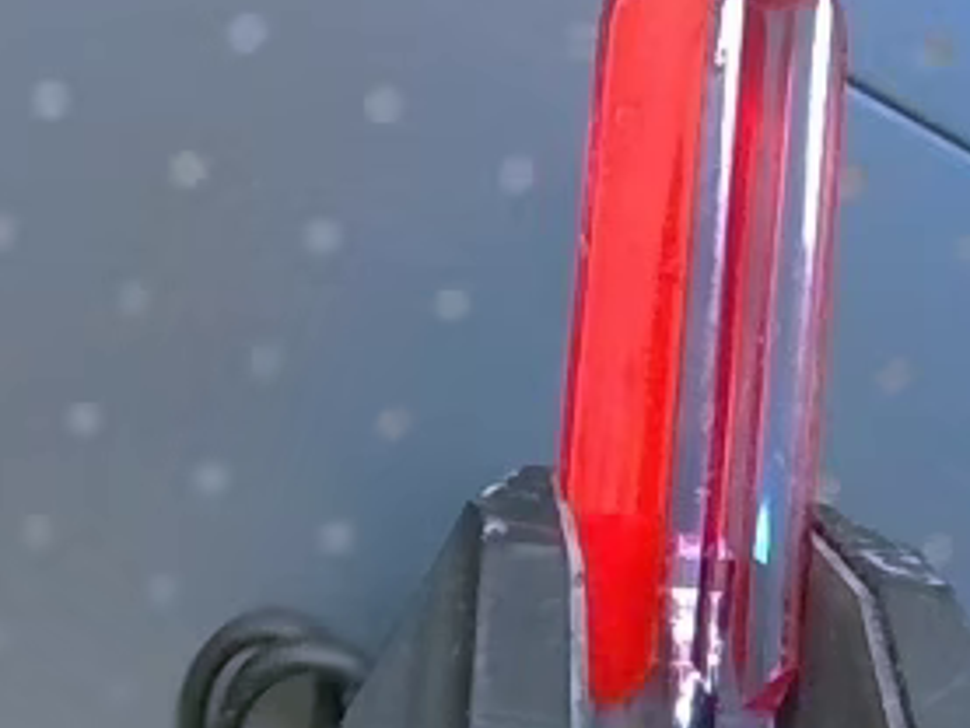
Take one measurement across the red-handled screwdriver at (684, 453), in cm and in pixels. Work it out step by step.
Physical size ≈ 2.2 cm
Edge pixels: (560, 443), (818, 465)
Size in the image = √((818 - 560)² + (465 - 443)²) = 259 px
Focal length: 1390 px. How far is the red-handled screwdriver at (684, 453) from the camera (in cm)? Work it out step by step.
Distance = focal length × physical size / size in the image = 1390 × 2.2 / 259 = 11.8 cm
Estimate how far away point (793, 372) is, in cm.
11.7
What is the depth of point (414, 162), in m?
0.226
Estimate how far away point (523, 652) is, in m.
0.092
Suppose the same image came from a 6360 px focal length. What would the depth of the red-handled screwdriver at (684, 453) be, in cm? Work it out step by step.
Distance = focal length × physical size / size in the image = 6360 × 2.2 / 259 = 54.0 cm
